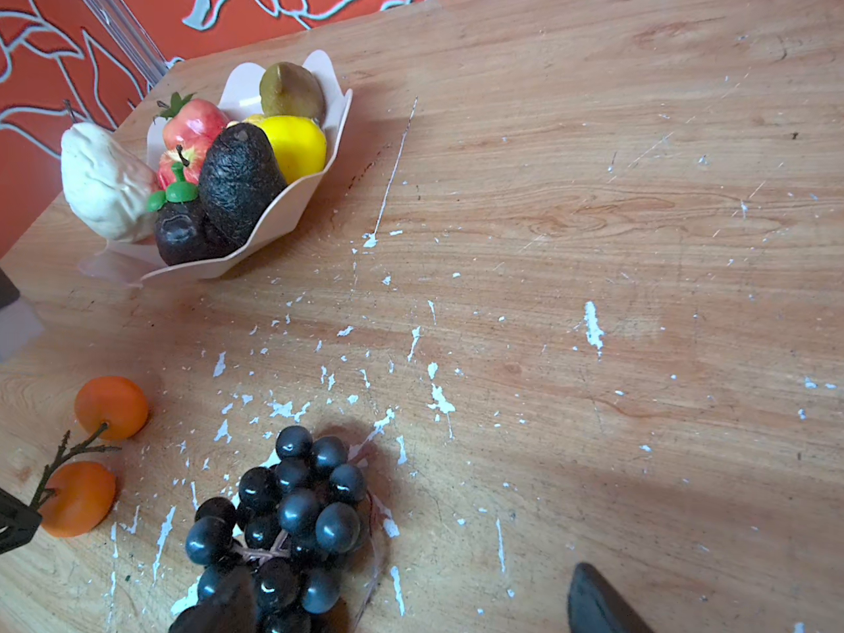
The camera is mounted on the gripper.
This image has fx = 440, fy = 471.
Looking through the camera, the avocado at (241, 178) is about 284 mm away.
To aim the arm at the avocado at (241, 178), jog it 114 mm to the left and 46 mm up.
